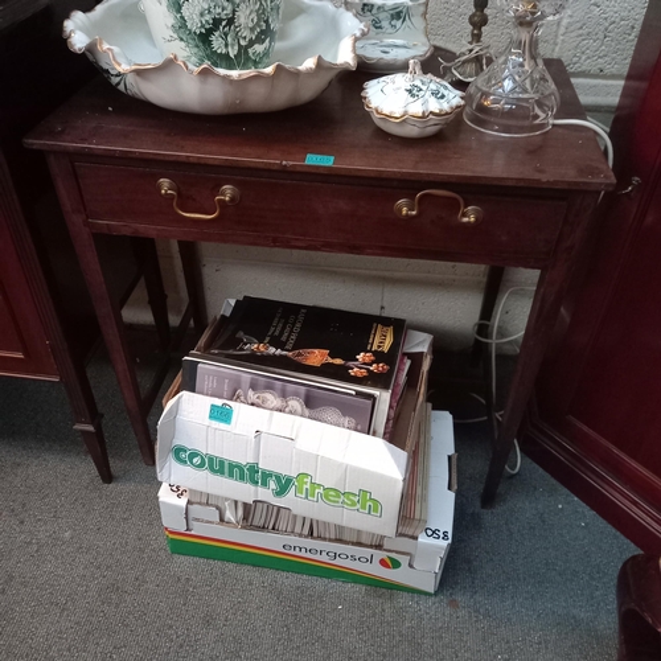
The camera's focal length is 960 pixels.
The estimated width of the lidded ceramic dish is 0.12 metres.
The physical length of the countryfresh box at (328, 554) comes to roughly 0.42 metres.
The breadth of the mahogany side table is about 0.72 metres.
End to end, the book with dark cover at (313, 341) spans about 0.27 metres.
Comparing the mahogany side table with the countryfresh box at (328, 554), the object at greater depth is the countryfresh box.
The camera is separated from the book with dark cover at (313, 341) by 1.47 metres.
